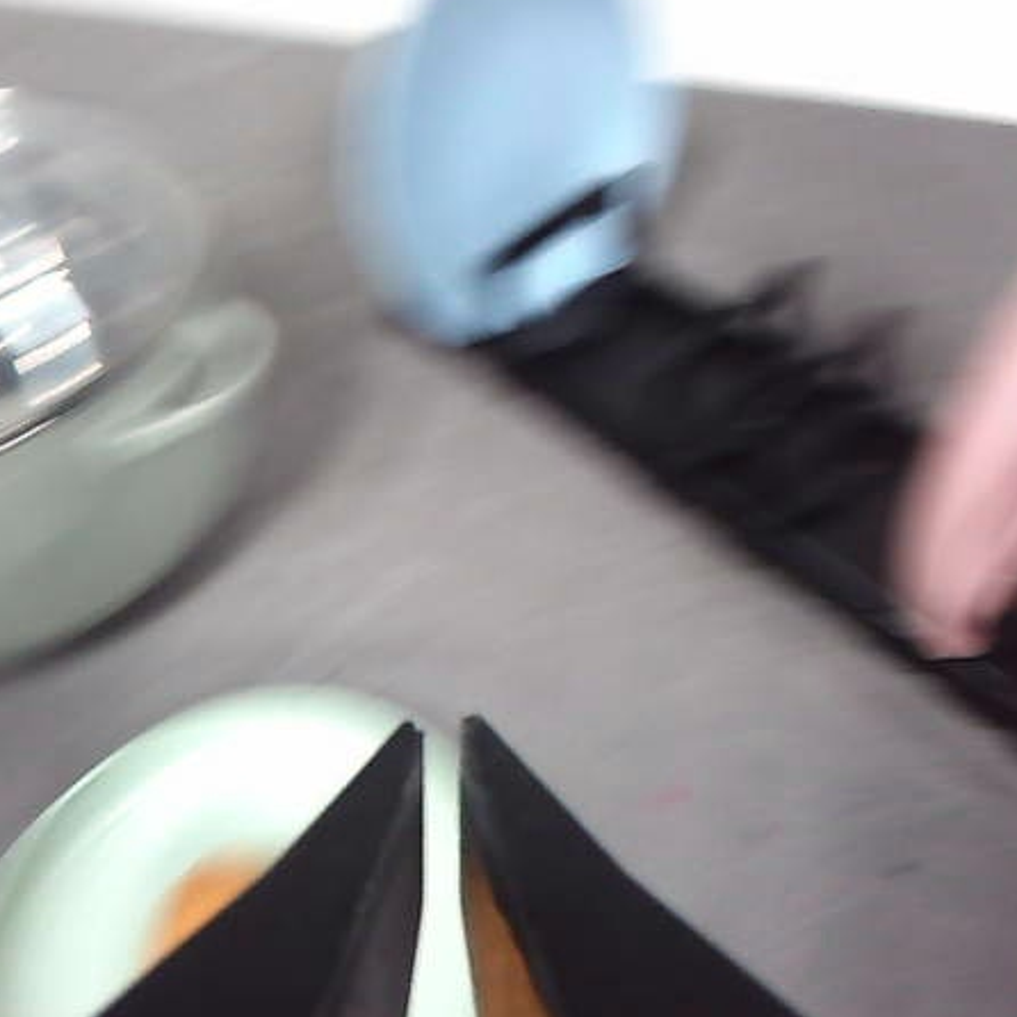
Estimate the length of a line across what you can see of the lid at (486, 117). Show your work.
Actual span ≈ 16.6 cm
Edge pixels: (427, 8), (579, 286)
Apparent span = √((579 − 427)² + (286 − 8)²) = 317 px
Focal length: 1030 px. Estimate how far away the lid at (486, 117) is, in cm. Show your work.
Depth = focal length × actual span ÷ apparent span = 1030 × 16.6 ÷ 317 = 53.9 cm
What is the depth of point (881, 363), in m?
0.56
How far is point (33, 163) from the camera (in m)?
0.49
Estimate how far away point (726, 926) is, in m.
0.39
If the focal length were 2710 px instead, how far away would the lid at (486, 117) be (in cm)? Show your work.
Depth = focal length × actual span ÷ apparent span = 2710 × 16.6 ÷ 317 = 141.9 cm
